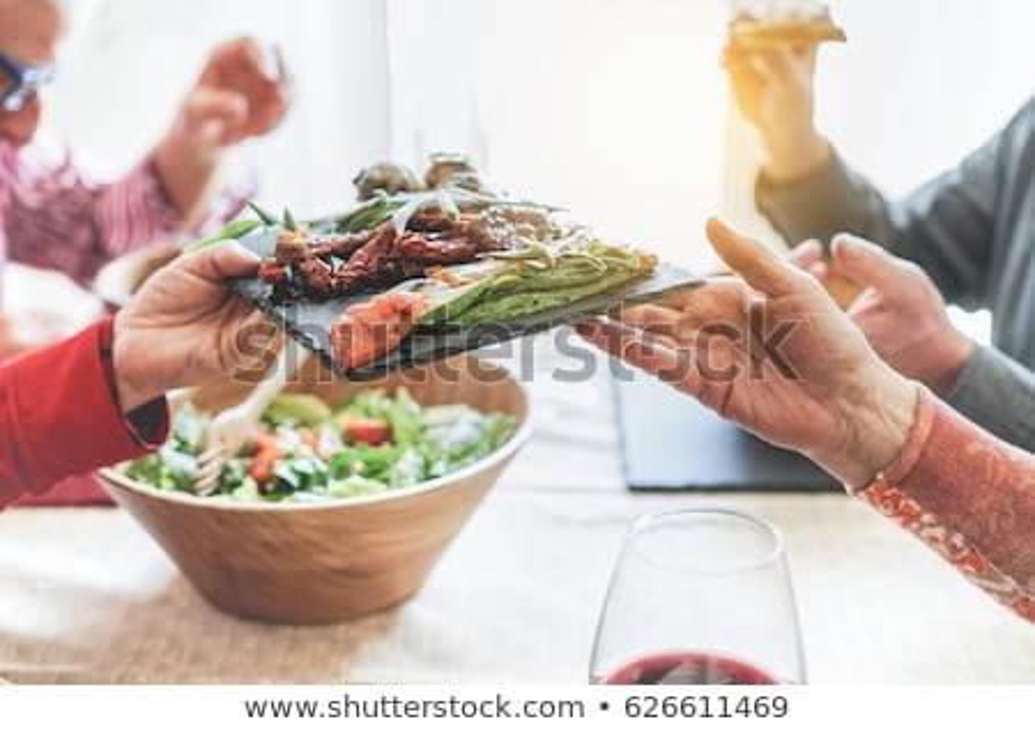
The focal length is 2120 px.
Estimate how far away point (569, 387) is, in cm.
179.2
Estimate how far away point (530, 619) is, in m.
1.475
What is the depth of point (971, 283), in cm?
157.8
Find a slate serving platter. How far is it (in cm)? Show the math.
Location: (438, 343)
Edges: (263, 311), (700, 283)
Apparent span = √((700 − 263)² + (311 − 283)²) = 438 px
Actual span ≈ 26.6 cm
Depth = focal length × actual span / apparent span = 2120 × 26.6 / 438 = 128.7 cm
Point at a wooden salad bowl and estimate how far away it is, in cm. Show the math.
Location: (334, 532)
Edges: (182, 573), (527, 435)
Apparent span = √((527 − 182)² + (573 − 435)²) = 372 px
Actual span ≈ 25.3 cm
Depth = focal length × actual span / apparent span = 2120 × 25.3 / 372 = 144.2 cm
